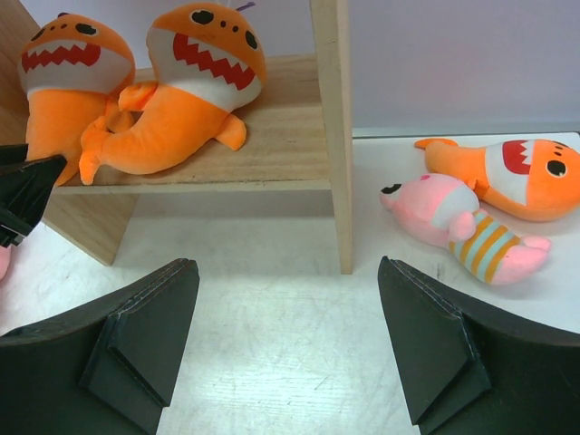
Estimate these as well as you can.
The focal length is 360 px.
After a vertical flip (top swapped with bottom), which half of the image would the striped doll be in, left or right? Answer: right
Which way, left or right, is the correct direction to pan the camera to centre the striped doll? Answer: right
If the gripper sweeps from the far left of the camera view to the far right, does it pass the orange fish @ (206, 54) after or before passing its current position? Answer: before
